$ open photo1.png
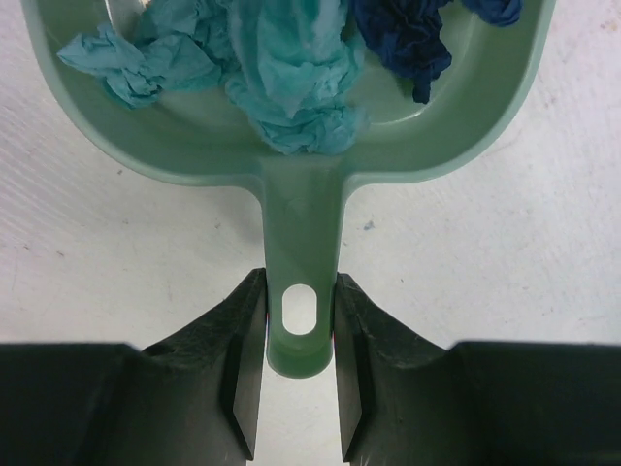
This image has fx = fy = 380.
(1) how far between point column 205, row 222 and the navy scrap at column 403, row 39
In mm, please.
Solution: 102mm
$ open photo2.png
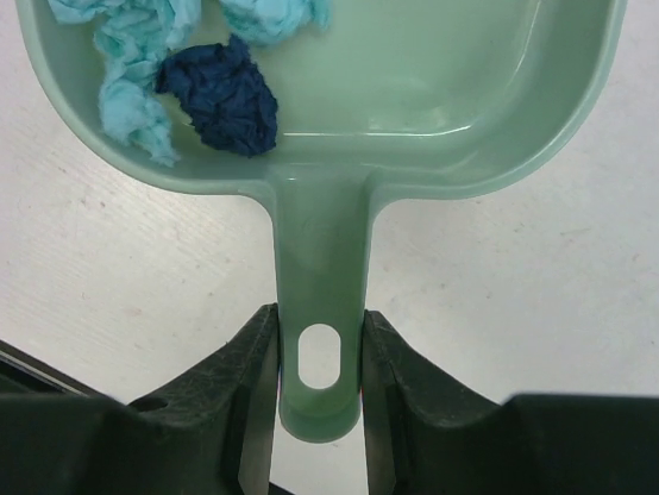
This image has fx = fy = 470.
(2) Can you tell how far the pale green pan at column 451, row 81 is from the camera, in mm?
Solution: 143mm
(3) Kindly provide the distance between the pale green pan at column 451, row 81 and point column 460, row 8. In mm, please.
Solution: 20mm
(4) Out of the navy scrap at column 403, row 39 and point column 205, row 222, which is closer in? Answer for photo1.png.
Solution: the navy scrap at column 403, row 39
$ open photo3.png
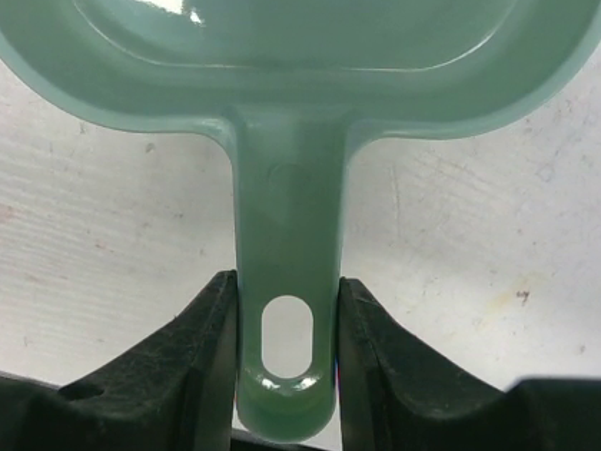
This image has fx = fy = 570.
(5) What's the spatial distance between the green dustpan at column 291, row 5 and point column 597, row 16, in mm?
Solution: 72mm
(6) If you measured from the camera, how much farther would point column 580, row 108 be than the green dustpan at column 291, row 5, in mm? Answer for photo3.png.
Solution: 32mm
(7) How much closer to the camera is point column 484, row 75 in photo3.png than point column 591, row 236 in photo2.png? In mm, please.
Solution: 197mm
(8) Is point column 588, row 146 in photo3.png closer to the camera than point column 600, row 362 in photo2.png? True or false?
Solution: true
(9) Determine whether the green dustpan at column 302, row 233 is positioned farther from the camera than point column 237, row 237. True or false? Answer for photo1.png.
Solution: false
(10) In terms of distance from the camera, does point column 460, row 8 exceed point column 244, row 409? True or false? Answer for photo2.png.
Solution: true
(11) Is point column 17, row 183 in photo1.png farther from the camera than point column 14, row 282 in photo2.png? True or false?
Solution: false
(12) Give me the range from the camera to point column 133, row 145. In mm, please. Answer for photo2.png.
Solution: 126mm
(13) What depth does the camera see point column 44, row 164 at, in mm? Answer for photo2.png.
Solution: 281mm
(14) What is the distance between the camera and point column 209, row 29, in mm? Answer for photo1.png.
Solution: 113mm
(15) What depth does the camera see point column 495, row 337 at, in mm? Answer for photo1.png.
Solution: 252mm
